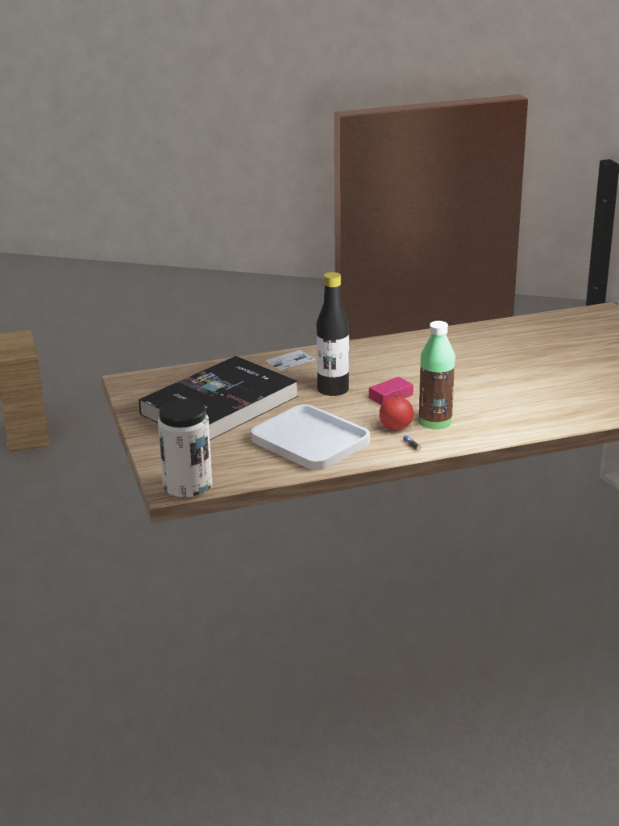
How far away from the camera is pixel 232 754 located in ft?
8.43

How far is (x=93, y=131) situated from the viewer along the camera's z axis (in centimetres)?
485.5

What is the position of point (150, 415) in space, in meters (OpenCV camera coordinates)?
(-0.290, 0.004, 2.259)

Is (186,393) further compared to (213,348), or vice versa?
(213,348)

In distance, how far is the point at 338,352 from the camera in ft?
7.52

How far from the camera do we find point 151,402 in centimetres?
225.0

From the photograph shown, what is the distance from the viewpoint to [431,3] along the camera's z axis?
4.32 metres

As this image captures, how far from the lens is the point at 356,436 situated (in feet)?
7.17

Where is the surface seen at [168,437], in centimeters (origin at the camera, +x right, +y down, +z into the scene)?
(-22.4, 3.9, 196.8)

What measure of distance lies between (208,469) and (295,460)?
17.2cm

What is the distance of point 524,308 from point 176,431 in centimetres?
286.5

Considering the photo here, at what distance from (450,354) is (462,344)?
0.38m

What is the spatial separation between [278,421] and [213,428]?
12.2cm

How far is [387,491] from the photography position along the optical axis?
3477mm

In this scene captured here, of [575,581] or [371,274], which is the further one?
[371,274]

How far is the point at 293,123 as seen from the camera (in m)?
4.64

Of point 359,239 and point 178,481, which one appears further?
point 359,239
